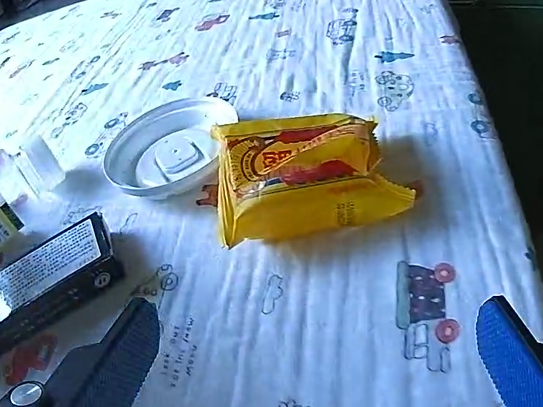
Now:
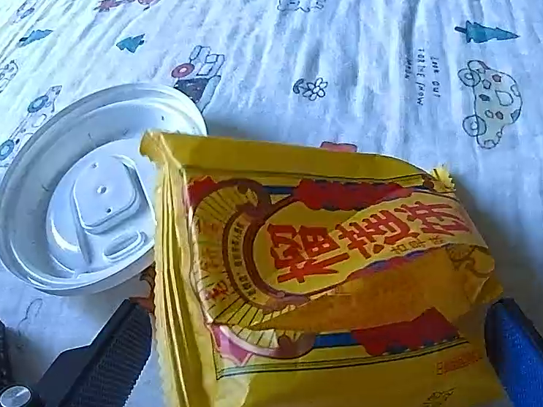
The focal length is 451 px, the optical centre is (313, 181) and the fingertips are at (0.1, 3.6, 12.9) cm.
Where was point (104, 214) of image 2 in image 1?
[177, 161]
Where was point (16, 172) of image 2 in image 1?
[114, 148]
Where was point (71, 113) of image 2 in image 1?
[147, 118]
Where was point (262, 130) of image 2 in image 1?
[264, 116]
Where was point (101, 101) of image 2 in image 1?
[166, 110]
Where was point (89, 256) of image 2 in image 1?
[168, 182]
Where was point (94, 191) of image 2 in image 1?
[169, 152]
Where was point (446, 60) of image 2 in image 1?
[368, 73]
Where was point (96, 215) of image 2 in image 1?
[172, 163]
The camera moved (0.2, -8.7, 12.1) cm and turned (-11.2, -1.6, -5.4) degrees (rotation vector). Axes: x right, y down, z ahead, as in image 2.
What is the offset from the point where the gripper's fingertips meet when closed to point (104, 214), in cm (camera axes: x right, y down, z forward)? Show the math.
Same point in image 1: (177, 161)
Lens distortion: large, but it has little effect on this depth
With the camera's turn undone = (177, 161) rotated by (11.2, 1.6, 5.4) degrees = (193, 59)
Parallax in y = 59 - 214 = -155 px
Pixels from centre = 59 - 181 = -122 px
Depth = (focal length * move down - pixels from centre * move ahead) / parallax = (451 * (-8.7) - (-122) * 12.1) / (-155) = (-3923.7 - (-1476.2)) / (-155) = -2447.5 / (-155) = 15.8 cm
Right of the camera: about -8.0 cm
Down from the camera: about 1.2 cm
From the fingertips = (right, down, depth) - fingertips = (-8.0, 1.2, 15.8) - (0.1, 3.6, 12.9) = (-8.1, -2.4, 2.9) cm
Between the fingers? no
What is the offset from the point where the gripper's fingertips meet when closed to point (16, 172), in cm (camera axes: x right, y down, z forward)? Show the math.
Same point in image 1: (114, 148)
Lens distortion: large, but it has little effect on this depth
With the camera's turn undone = (114, 148) rotated by (11.2, 1.6, 5.4) degrees = (130, 39)
Parallax in y = 39 - 172 = -133 px
Pixels from centre = 39 - 181 = -142 px
Depth = (focal length * move down - pixels from centre * move ahead) / parallax = (451 * (-8.7) - (-142) * 12.1) / (-133) = (-3923.7 - (-1718.2)) / (-133) = -2205.5 / (-133) = 16.6 cm
Right of the camera: about -13.0 cm
Down from the camera: about -0.4 cm
From the fingertips = (right, down, depth) - fingertips = (-13.0, -0.4, 16.6) - (0.1, 3.6, 12.9) = (-13.1, -4.0, 3.7) cm
Between the fingers? no
